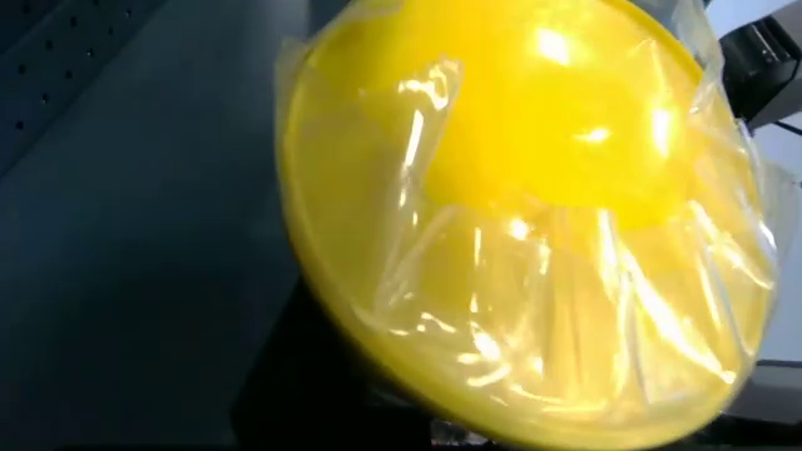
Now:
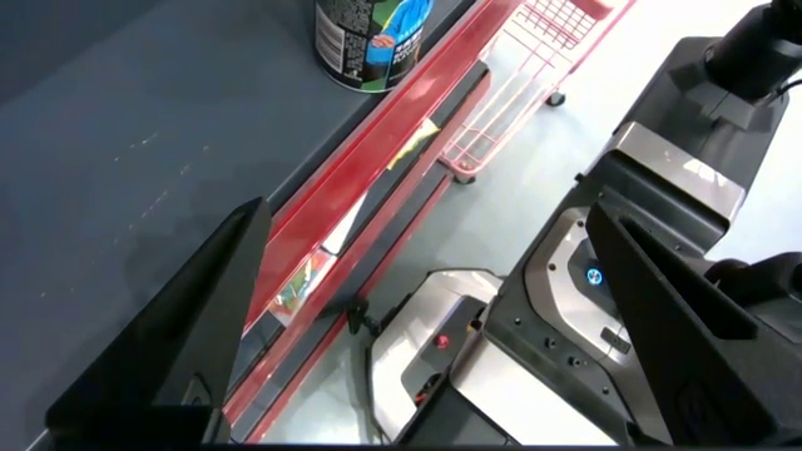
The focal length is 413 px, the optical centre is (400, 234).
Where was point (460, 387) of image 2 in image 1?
out of view
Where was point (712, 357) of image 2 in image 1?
on the gripper
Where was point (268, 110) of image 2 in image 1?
out of view
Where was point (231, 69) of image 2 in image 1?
out of view
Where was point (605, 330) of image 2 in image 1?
out of view
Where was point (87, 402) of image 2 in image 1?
on the gripper
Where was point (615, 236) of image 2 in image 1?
on the gripper
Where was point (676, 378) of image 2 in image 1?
on the gripper
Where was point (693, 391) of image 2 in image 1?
on the gripper
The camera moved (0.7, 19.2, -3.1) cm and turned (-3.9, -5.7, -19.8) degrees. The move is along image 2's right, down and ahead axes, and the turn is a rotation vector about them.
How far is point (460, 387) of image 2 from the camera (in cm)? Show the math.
Same point in image 1: out of view, so can't triangulate
Estimated depth ≈ 31.8 cm
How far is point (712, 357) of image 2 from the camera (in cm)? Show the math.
Same point in image 1: it moves with the camera, so can't triangulate
Estimated depth ≈ 7.8 cm
